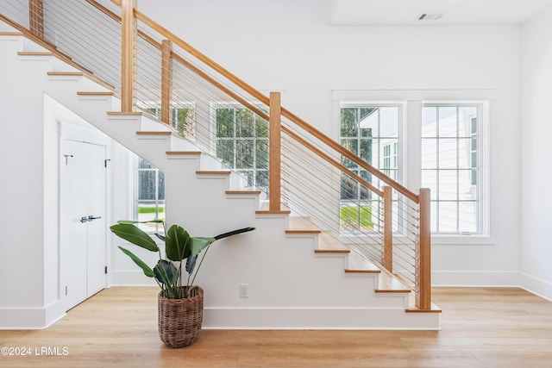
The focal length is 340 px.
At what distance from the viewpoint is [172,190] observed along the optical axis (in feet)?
9.97

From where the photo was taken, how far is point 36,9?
4.17 metres

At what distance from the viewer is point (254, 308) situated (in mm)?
3064

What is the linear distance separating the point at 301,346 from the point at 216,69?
8.14 feet

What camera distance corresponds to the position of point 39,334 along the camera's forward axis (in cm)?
292

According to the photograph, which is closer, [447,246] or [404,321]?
[404,321]

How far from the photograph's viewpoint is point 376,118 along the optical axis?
14.7 feet

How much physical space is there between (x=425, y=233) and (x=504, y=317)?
51.3 inches

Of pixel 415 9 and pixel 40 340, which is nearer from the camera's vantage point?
pixel 40 340

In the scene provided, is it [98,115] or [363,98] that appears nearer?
[98,115]

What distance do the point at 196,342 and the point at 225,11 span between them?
3842mm

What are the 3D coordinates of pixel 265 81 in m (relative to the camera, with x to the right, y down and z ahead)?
(-0.14, -1.31, 4.32)

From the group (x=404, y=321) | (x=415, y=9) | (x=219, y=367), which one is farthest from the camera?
(x=415, y=9)

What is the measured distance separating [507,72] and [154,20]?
4576 mm

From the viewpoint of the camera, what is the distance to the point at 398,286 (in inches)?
124

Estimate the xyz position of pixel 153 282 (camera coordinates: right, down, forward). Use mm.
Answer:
(-1573, 1268, 4355)

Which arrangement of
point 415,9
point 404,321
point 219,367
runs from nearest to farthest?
point 219,367
point 404,321
point 415,9

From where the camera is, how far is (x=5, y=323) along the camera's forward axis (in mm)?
3021

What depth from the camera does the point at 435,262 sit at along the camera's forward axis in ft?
14.5

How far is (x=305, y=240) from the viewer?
305 centimetres

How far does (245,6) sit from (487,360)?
449 cm

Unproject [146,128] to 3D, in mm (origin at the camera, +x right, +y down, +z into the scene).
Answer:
(-1230, -523, 3201)

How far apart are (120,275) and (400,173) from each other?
3.86m
